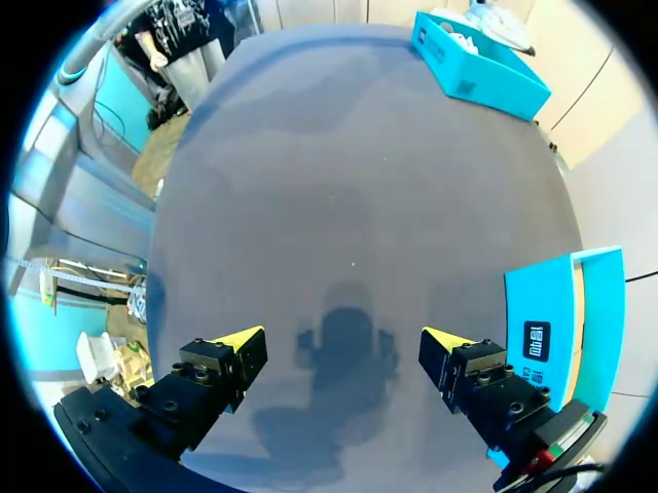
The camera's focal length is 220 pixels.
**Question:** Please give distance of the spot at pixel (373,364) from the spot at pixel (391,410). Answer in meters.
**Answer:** Looks like 0.082 m.

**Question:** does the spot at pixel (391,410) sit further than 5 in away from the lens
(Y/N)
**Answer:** Y

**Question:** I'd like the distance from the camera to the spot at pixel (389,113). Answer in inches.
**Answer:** Roughly 13.7 in from the viewpoint.

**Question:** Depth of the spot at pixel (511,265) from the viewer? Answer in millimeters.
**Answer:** The camera is 281 mm from the spot at pixel (511,265).

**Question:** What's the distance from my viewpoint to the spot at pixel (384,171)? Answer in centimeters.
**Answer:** 31.9 cm or so.

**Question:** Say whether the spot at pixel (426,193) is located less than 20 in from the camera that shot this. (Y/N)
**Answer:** Y

